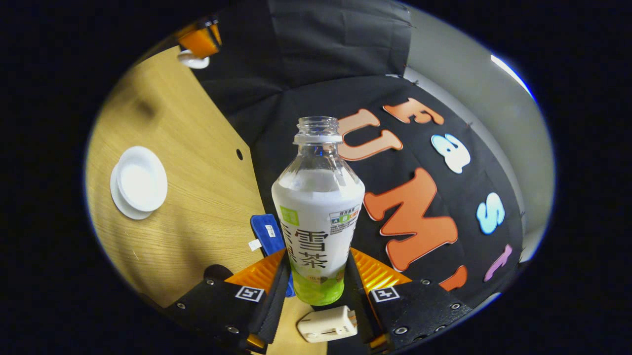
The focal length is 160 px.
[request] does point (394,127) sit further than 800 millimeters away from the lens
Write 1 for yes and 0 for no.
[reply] 0
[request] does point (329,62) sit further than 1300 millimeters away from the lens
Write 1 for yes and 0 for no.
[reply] 0
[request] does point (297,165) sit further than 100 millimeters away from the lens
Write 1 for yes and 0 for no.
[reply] 0
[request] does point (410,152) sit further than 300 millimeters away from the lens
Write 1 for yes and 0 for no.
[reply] 1
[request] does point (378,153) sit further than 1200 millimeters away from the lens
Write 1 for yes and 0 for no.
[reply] 0
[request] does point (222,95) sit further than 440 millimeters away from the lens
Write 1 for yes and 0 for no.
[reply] 1
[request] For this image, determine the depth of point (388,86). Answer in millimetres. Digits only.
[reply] 794
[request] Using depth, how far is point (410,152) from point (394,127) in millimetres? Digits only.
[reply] 168
